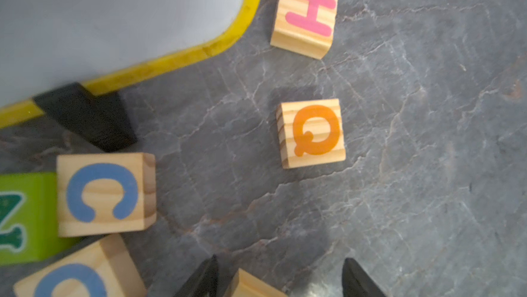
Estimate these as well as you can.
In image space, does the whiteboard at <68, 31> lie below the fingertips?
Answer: no
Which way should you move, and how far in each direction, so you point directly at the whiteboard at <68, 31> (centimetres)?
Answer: left by 6.0 cm / up by 9.2 cm
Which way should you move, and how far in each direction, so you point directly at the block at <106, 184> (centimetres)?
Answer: left by 6.6 cm / up by 4.3 cm
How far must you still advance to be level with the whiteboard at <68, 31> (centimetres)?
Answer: 0.6 cm
